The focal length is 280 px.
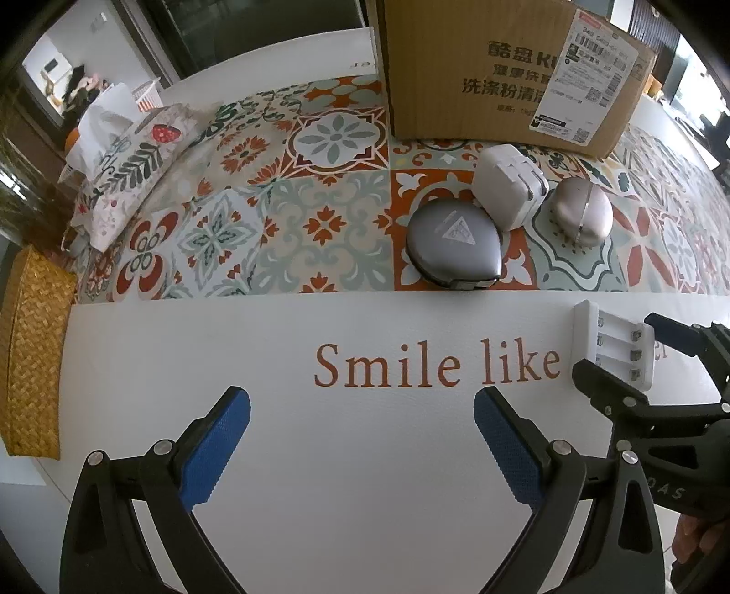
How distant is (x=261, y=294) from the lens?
0.582 feet

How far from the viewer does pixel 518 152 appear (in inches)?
5.39

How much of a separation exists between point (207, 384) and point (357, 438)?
10.5 centimetres

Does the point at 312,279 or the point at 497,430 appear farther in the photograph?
the point at 312,279

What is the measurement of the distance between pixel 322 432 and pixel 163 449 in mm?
97

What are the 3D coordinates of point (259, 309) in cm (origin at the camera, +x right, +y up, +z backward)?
(-6.7, 0.1, -17.4)

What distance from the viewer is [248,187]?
21.1 cm

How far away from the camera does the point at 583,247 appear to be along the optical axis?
0.159 meters

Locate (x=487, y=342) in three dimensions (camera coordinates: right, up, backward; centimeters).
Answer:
(7.2, -1.8, -15.0)

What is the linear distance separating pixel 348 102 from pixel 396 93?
4.41 inches

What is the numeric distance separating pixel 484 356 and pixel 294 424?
0.116 m

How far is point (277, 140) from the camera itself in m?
0.227

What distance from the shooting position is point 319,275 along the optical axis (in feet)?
0.577

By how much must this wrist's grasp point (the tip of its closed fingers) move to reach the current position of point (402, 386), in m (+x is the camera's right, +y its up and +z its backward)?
(0.022, -0.007, -0.019)

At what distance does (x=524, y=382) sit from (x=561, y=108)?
21.6 centimetres

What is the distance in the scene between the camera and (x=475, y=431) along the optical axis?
0.447 ft

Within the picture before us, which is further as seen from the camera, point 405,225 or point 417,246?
point 405,225

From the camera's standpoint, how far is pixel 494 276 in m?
0.140

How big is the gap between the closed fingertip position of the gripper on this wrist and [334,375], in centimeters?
3.0

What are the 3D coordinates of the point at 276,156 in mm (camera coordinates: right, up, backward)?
(-77, 139, -218)

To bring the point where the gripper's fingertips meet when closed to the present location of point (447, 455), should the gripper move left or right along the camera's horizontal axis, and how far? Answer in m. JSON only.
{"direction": "right", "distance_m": 0.047}

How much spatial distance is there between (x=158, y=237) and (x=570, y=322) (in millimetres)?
350

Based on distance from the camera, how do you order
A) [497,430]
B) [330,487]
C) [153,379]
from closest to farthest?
[497,430]
[330,487]
[153,379]

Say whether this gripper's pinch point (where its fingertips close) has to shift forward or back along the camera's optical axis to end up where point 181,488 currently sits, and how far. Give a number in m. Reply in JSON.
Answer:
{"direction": "back", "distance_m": 0.079}

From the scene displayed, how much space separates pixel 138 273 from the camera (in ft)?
0.670

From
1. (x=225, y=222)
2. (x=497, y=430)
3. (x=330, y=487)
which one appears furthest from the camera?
(x=225, y=222)
